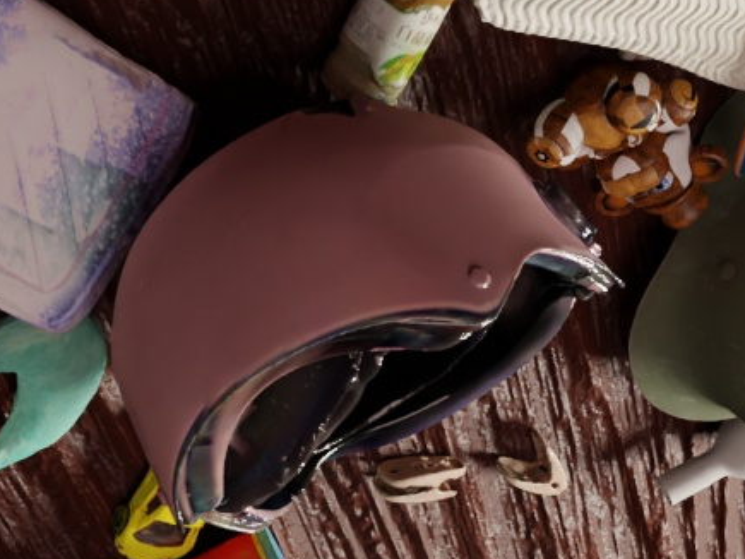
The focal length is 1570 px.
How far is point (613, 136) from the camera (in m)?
0.789
